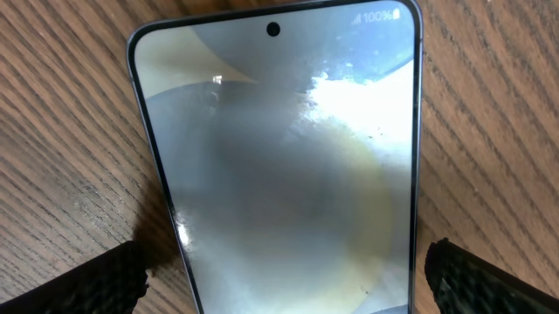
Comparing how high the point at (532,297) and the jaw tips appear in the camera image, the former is lower.
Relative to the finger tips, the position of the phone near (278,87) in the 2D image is higher.
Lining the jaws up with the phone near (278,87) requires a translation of 0 cm right and 5 cm up.
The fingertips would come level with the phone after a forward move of 1 cm.
